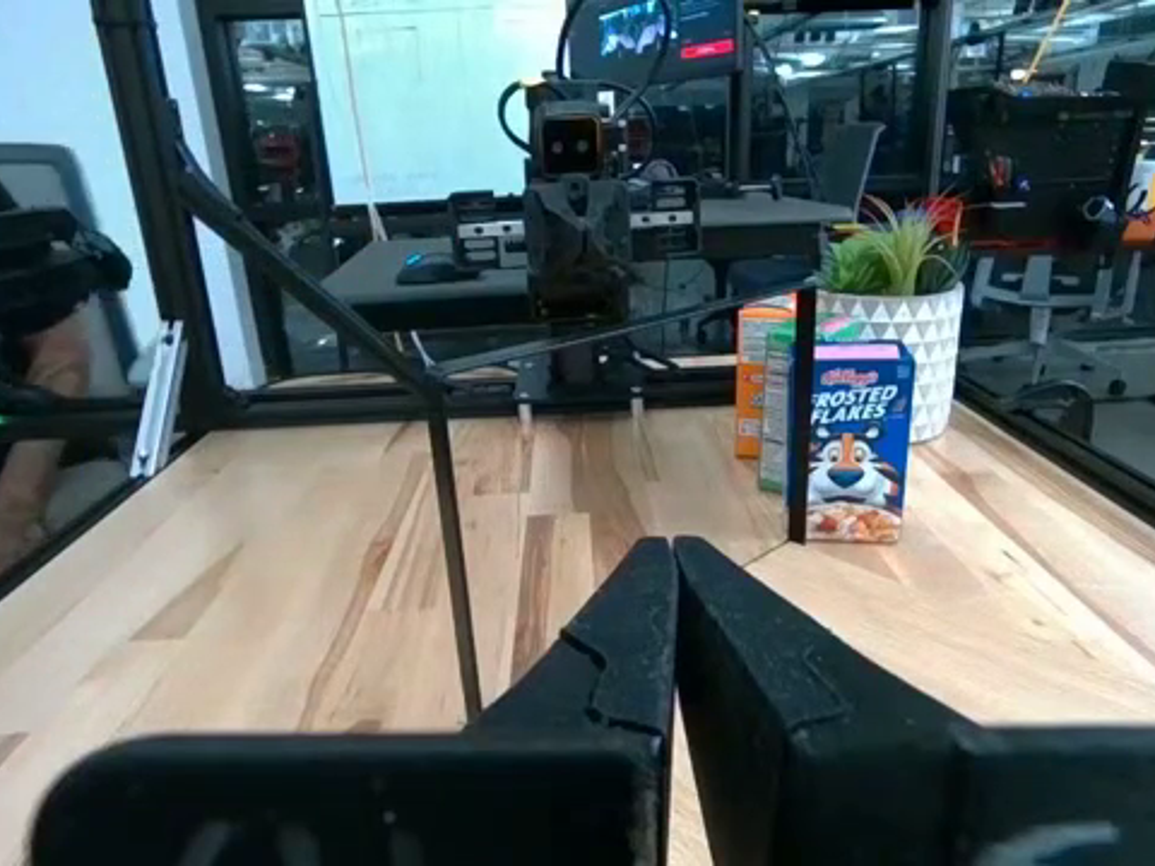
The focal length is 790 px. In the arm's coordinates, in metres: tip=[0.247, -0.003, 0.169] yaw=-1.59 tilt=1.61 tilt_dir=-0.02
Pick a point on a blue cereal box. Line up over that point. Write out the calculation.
Blue cereal box: pixel (865, 371)
Spot straight below the gripper: below the picture
Error right in the picture ≈ 0.141 m
Error up in the picture ≈ 0.361 m
Picture right, in the arm's axes = (cos(yaw), sin(yaw)) = (cos(-1.59), sin(-1.59)) = (-0.019, -1.000)
Picture up, in the arm's axes = (-sin(yaw), cos(yaw)) = (1.000, -0.019)
Move = error right × picture right + error up × picture up = 0.141 × (-0.019, -1.000) + 0.361 × (1.000, -0.019) = (0.358, -0.148) m
Target = tip + move = (0.247, -0.003) + (0.358, -0.148) = (0.605, -0.151) m
Distance to move = √(0.358² + (-0.148)²) = 0.387 m
Lined up already (within 0.02 m)? 0.387 ≥ 0.02, so no
